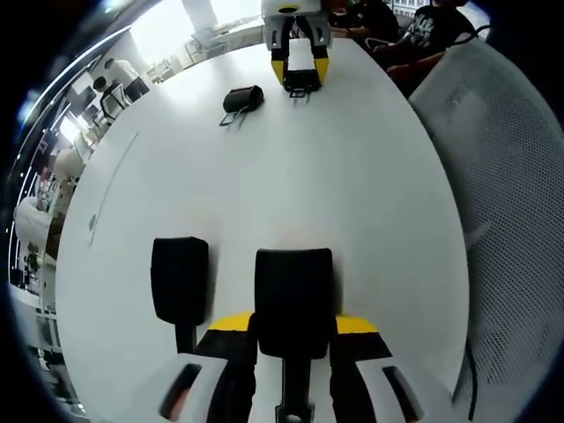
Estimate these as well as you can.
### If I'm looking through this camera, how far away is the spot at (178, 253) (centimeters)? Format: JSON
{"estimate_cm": 13.6}

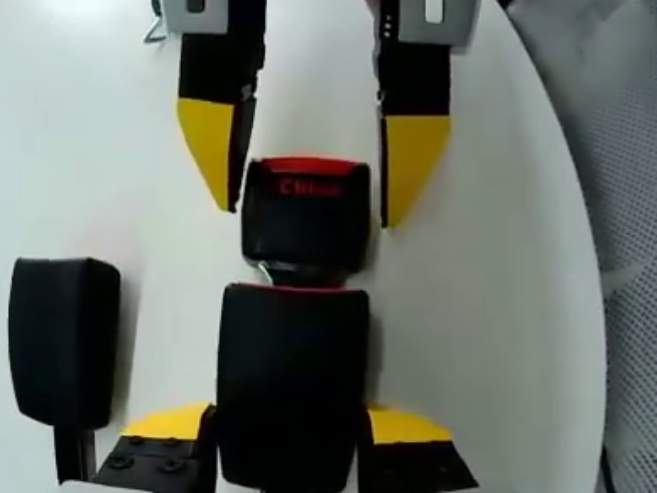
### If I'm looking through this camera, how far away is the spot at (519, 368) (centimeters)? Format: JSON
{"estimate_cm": 14.8}

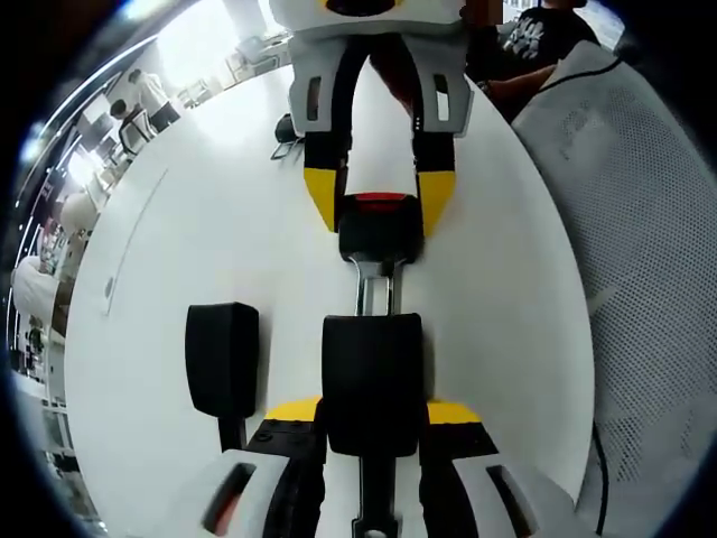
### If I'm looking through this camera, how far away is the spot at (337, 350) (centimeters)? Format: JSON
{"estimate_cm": 11.2}

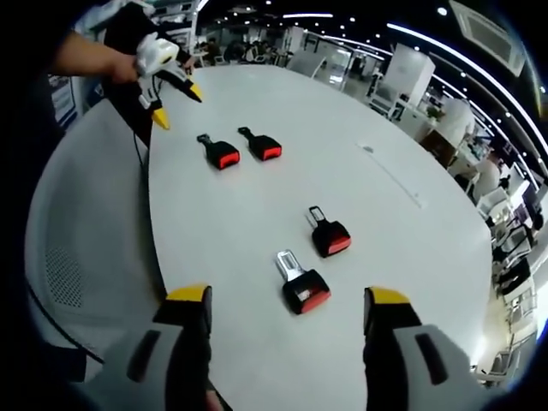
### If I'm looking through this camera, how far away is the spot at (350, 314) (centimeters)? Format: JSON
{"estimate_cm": 20.7}

